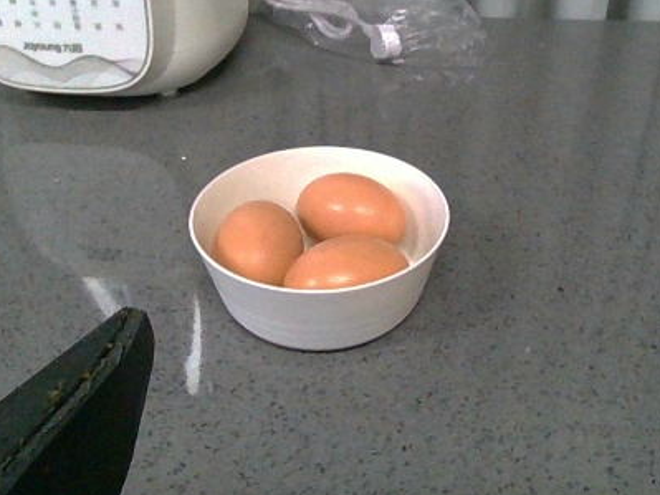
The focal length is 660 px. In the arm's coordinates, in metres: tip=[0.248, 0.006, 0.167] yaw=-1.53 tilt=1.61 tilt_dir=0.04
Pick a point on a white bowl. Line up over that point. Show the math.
White bowl: pixel (321, 310)
Spot straight below the gripper: below the image
Offset right in the image: about -0.024 m
Offset up in the image: about 0.131 m
Image right, in the arm's axes = (cos(yaw), sin(yaw)) = (cos(-1.53), sin(-1.53)) = (0.041, -0.999)
Image up, in the arm's axes = (-sin(yaw), cos(yaw)) = (0.999, 0.041)
Move = offset right * image right + offset up * image up = -0.024 * (0.041, -0.999) + 0.131 * (0.999, 0.041) = (0.130, 0.029) m
New position = tip + move = (0.248, 0.006) + (0.130, 0.029) = (0.378, 0.035) m
Distance to move = sqrt(0.130^2 + 0.029^2) = 0.133 m
Already lined up (within 0.02 m)? 0.133 >= 0.02, so no
